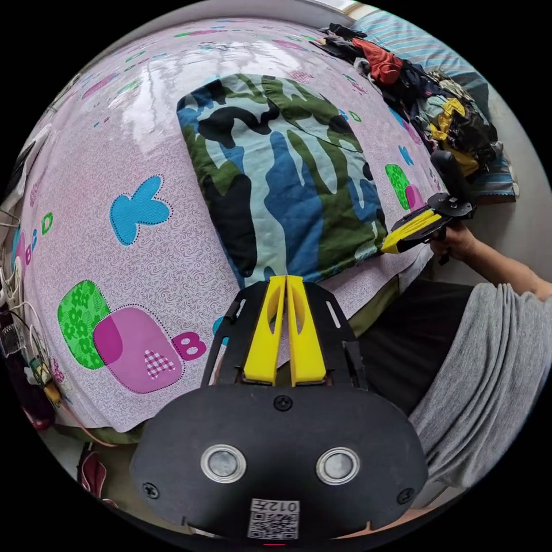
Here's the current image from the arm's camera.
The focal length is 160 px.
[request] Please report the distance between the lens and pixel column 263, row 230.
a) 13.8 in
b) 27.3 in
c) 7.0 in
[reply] c
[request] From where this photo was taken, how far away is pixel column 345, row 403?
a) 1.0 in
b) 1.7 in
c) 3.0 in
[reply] b
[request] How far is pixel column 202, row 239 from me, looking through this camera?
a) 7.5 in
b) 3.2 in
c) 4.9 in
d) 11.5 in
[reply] a
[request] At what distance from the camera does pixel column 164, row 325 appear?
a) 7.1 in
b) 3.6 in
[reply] a
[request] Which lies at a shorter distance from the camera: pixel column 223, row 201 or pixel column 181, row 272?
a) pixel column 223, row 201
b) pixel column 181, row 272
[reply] a
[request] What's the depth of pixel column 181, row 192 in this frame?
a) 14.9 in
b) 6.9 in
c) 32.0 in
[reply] b
